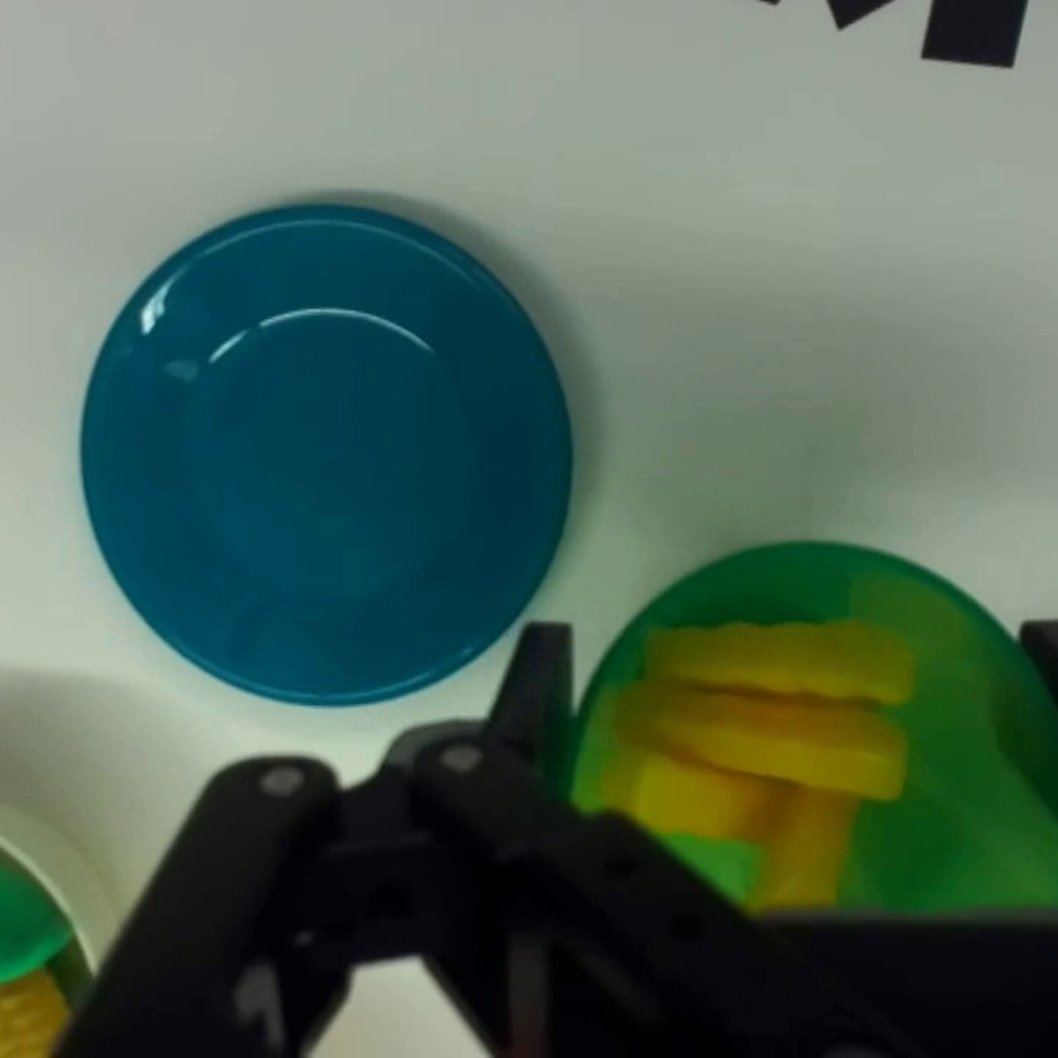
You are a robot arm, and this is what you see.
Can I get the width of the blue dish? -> 0.098 m
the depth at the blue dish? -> 0.216 m
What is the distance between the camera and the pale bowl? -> 0.207 m
